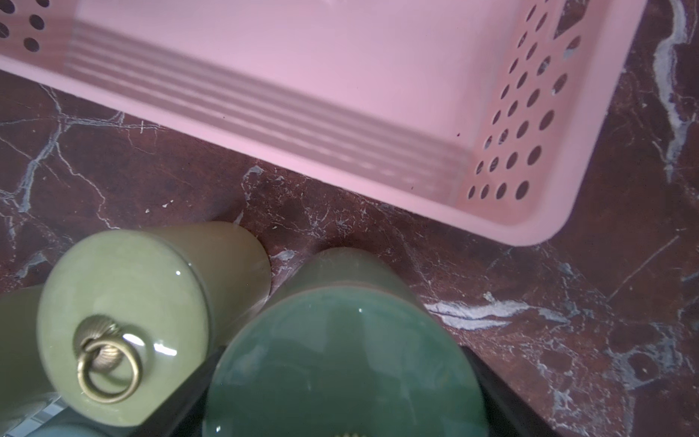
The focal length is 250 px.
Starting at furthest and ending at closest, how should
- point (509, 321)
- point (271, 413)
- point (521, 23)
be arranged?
1. point (509, 321)
2. point (521, 23)
3. point (271, 413)

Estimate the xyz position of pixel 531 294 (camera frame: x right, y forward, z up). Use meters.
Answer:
(0.129, 0.186, -0.050)

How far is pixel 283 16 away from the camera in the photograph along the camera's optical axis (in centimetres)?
17.9

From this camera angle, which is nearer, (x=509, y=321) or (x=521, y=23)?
(x=521, y=23)

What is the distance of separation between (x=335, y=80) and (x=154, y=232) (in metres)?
0.143

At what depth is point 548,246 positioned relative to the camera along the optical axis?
183mm

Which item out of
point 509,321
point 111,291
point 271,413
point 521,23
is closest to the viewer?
point 271,413

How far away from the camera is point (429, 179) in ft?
0.597

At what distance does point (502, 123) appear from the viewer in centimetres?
14.8

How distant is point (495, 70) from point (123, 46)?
0.275 metres

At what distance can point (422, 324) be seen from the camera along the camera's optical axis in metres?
0.069

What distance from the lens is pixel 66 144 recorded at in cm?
19.4

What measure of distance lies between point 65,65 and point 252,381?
27.2 cm

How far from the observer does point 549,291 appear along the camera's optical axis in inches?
7.28

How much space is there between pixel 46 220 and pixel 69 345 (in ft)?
0.559

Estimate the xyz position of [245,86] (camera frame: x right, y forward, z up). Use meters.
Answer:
(-0.077, 0.184, 0.091)

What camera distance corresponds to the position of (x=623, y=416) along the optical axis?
0.614 feet

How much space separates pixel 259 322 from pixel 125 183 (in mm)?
204

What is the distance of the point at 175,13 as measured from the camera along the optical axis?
0.598 ft

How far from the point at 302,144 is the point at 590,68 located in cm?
15.3

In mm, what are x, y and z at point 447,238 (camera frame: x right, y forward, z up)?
(71, 186, -14)

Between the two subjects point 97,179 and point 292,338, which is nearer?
point 292,338

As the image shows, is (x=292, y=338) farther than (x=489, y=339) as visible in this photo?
No
